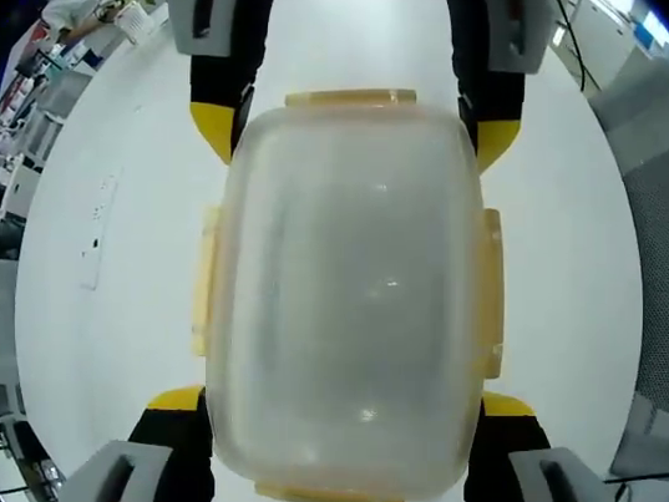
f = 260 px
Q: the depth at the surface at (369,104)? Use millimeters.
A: 113 millimeters.
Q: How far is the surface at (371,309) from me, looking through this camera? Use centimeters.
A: 11.2 centimeters.
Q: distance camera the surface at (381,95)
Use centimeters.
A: 11.0 centimeters.
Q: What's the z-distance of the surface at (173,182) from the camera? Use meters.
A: 0.208 meters.
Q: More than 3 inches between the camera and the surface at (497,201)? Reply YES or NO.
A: YES.
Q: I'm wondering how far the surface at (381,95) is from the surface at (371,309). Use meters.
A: 0.101 meters.
